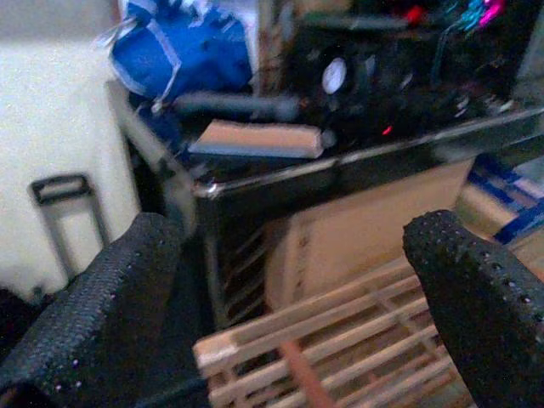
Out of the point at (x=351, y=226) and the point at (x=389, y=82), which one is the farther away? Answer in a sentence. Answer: It's the point at (x=389, y=82).
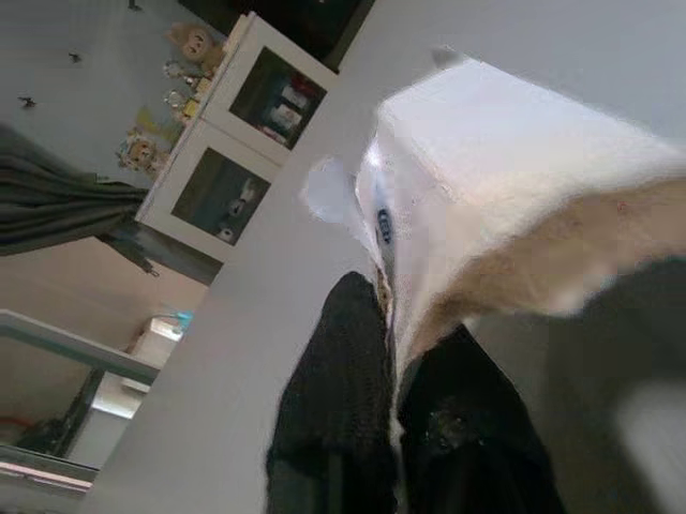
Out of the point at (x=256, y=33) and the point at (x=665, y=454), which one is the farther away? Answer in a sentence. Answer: It's the point at (x=256, y=33).
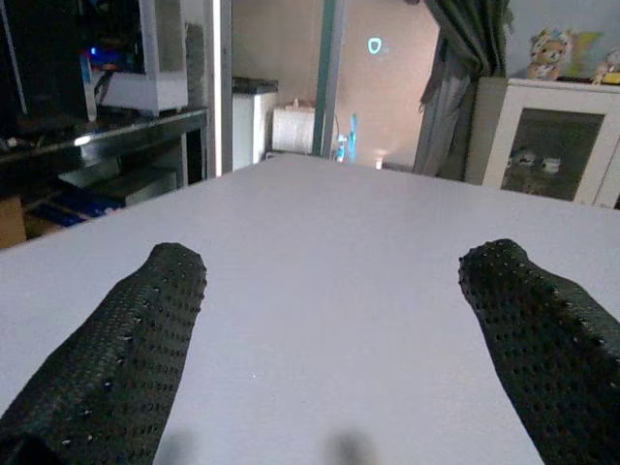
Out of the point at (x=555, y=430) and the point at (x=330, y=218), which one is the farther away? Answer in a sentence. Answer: It's the point at (x=330, y=218).
